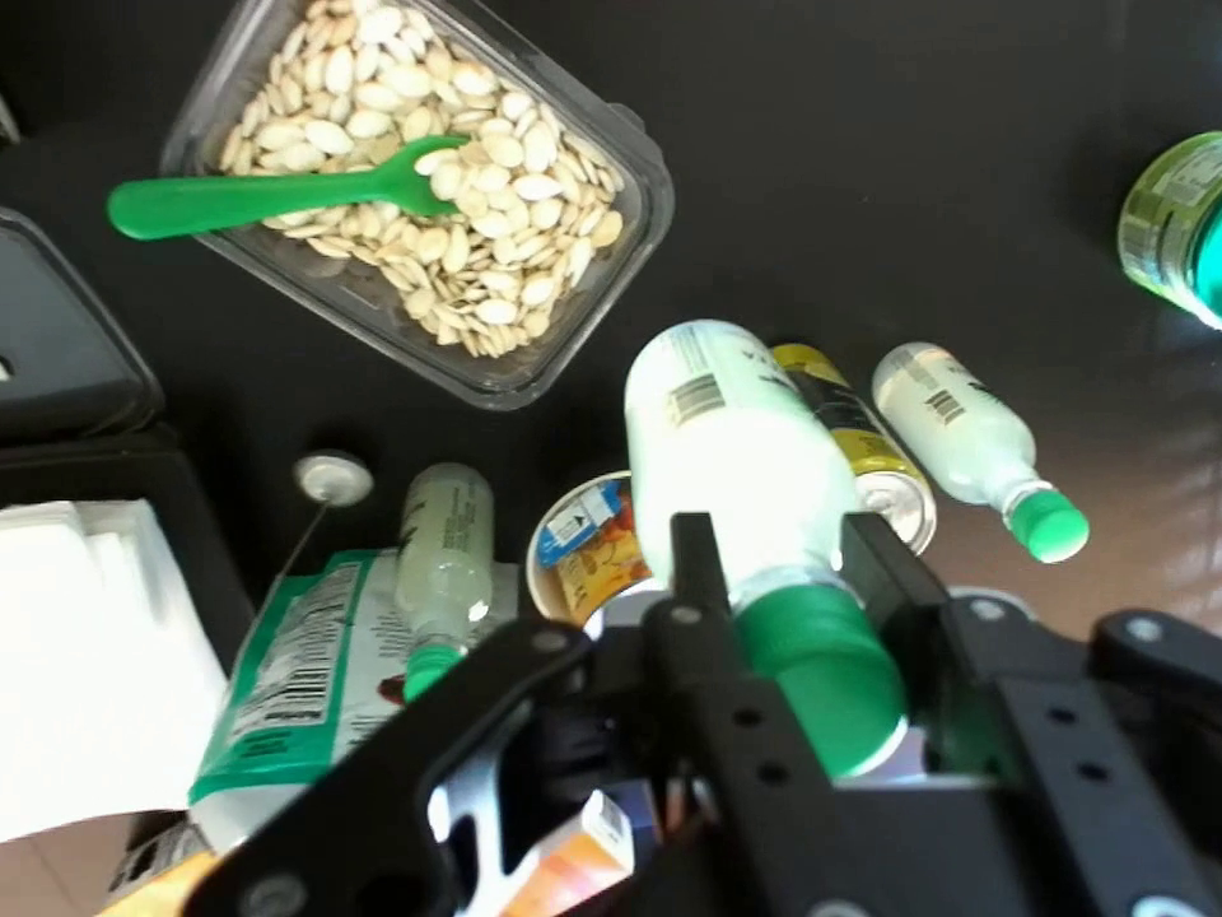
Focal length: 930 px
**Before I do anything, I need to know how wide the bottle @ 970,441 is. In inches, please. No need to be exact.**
2 in or so.

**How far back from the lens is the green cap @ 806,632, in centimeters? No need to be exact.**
Approximately 14 cm.

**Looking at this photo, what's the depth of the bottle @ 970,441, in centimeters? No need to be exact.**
Somewhere near 43 cm.

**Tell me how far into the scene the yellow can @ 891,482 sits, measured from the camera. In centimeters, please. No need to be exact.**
Estimated at 40 cm.

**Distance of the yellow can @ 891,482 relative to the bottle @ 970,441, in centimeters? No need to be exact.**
I get 6 cm.

